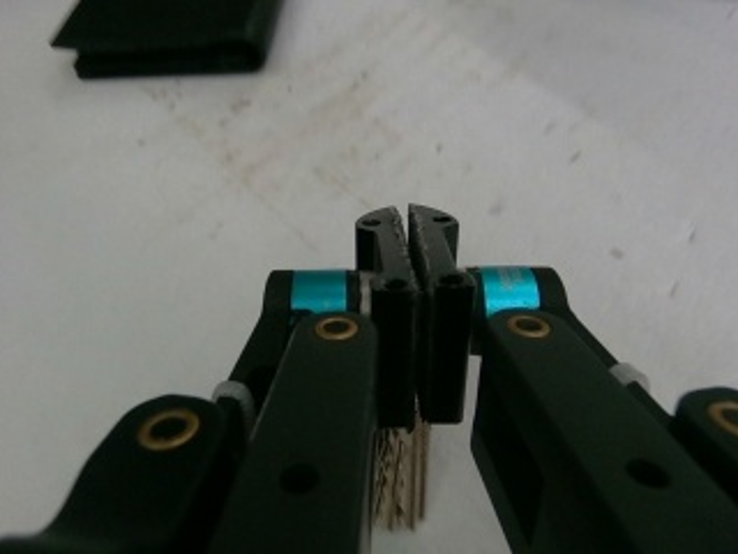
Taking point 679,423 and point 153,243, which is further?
point 153,243

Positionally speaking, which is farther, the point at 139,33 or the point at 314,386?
the point at 139,33

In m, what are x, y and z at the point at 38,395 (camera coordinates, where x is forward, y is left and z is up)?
(0.152, 0.102, -0.037)

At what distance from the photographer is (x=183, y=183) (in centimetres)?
18.4

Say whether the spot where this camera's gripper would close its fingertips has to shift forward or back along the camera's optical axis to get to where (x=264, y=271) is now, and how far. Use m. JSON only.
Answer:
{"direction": "forward", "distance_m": 0.048}

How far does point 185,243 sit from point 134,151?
2.14 inches

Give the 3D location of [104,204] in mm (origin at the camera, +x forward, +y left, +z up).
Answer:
(185, 99, 27)

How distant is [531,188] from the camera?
160mm

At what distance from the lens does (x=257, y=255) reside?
164 mm

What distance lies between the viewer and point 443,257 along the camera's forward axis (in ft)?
0.30

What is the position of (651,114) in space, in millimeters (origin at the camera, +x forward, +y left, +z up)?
(166, -93, 54)

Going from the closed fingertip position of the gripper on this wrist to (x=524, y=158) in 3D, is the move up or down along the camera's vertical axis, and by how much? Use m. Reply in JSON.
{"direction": "up", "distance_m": 0.046}

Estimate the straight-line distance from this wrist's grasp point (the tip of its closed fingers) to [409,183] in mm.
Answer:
67

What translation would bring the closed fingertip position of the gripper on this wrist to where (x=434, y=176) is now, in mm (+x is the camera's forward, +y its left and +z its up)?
(55, -15, 40)

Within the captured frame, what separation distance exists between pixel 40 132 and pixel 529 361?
22.8 cm

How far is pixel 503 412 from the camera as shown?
7.2cm

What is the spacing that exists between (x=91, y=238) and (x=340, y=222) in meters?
0.09

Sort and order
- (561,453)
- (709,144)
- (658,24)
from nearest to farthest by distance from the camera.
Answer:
1. (561,453)
2. (709,144)
3. (658,24)

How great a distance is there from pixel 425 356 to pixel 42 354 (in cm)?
13.4

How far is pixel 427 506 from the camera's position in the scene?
0.12m

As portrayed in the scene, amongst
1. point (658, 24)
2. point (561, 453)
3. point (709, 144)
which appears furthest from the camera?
point (658, 24)

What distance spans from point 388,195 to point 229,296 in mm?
61

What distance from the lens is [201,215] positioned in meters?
0.17

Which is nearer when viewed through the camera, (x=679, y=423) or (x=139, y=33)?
(x=679, y=423)

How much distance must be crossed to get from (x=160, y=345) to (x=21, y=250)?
7.5 centimetres

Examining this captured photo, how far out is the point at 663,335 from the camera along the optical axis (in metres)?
0.13

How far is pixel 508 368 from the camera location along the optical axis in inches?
2.68
